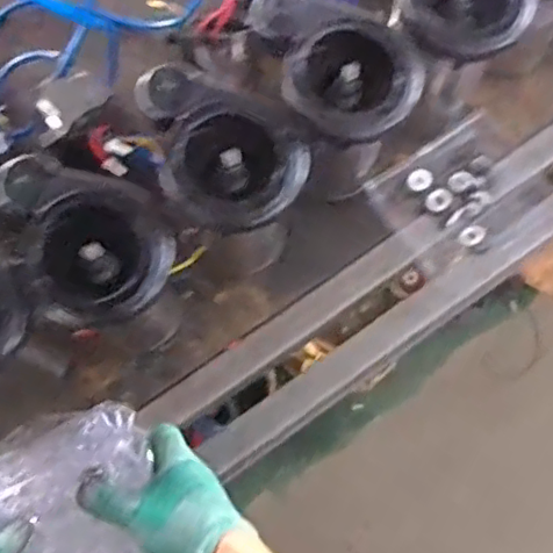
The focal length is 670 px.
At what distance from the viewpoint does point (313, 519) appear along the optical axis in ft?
4.45

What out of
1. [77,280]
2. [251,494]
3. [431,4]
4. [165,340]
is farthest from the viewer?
[251,494]

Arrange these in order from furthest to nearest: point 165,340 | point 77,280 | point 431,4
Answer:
1. point 165,340
2. point 431,4
3. point 77,280

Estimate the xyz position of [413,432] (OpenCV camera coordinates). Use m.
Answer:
(0.287, 0.330, 1.403)

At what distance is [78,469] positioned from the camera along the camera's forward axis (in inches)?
23.06

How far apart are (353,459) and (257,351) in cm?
76.7

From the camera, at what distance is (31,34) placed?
871 millimetres

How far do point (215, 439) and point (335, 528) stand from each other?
0.78m

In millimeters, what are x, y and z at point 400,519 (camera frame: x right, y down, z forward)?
(253, 499, 1357)

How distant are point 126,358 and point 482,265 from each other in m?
0.39

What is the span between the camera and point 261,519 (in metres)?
1.34

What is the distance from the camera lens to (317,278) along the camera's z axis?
28.83 inches

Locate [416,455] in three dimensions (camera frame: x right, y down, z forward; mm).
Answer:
(293, 376, 1390)

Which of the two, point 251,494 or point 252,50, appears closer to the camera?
point 252,50

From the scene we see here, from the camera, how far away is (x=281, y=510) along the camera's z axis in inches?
53.18

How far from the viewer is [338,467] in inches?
54.52

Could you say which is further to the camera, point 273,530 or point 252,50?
point 273,530

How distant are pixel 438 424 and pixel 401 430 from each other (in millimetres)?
79

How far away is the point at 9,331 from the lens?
0.54m

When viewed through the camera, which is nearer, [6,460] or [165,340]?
[6,460]

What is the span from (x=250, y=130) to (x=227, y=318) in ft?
0.71

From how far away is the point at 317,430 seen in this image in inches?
54.63

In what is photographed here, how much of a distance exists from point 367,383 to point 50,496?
92.0 centimetres
